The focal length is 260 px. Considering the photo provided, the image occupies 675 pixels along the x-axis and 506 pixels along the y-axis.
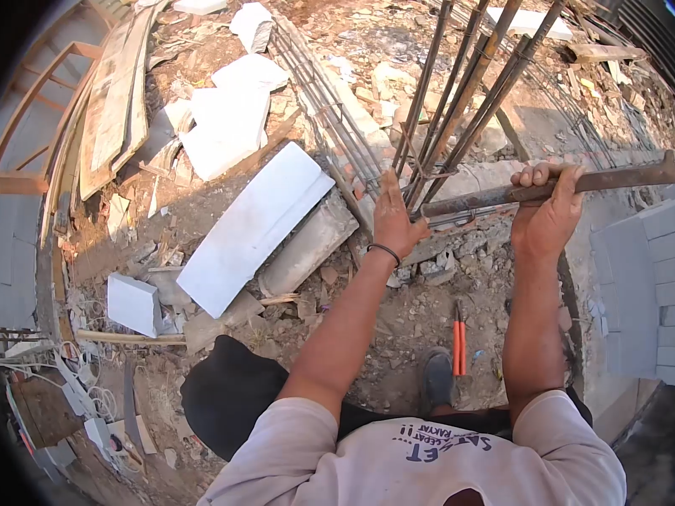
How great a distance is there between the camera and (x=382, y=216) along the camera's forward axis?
0.460m

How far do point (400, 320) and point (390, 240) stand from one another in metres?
0.351

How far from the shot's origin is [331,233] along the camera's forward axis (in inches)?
29.59

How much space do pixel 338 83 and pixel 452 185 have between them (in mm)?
519

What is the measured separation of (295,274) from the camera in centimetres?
81.8

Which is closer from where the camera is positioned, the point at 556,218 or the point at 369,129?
the point at 556,218

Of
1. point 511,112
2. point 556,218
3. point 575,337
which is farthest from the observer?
point 511,112

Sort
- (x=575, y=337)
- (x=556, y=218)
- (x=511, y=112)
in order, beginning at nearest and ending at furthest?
1. (x=556, y=218)
2. (x=575, y=337)
3. (x=511, y=112)

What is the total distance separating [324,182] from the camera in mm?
772

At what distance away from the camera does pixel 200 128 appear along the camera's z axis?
26.07 inches

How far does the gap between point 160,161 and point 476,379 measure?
1.315 meters

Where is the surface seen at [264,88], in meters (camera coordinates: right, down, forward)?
(-0.276, -0.585, 0.765)

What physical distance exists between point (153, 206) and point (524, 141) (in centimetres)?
142.7

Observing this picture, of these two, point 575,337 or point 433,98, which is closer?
point 575,337

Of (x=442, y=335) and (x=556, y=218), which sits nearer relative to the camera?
(x=556, y=218)

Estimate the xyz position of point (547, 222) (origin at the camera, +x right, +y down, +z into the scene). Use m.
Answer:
(0.213, -0.034, 0.199)

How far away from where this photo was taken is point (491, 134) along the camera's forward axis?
734 millimetres

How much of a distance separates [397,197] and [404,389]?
511 mm

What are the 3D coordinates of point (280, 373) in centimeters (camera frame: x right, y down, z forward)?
(-8.5, 16.8, 33.3)

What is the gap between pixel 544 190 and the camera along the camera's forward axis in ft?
0.726

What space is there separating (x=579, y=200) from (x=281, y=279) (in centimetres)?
80.8

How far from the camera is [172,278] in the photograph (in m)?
0.881

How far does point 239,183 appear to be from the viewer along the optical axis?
0.827 m
